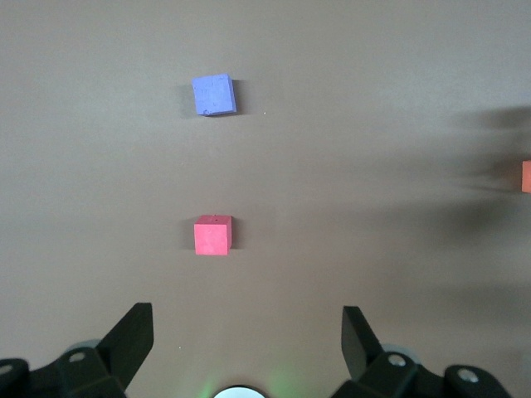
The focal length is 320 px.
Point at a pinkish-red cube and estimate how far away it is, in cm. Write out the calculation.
Location: (212, 230)
Opposite edges: (212, 215), (212, 254)
Apparent size = 254 - 215 = 39 px
Actual size ≈ 7.7 cm
Depth = focal length * actual size / apparent size = 320 * 7.7 / 39 = 63.2 cm
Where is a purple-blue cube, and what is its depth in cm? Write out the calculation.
Location: (212, 90)
Opposite edges: (211, 75), (217, 114)
Apparent size = sqrt((217 - 211)^2 + (114 - 75)^2) = 39 px
Actual size ≈ 6.3 cm
Depth = focal length * actual size / apparent size = 320 * 6.3 / 39 = 51.7 cm
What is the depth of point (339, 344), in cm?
69.2
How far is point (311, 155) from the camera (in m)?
0.604
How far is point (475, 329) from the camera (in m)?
0.678
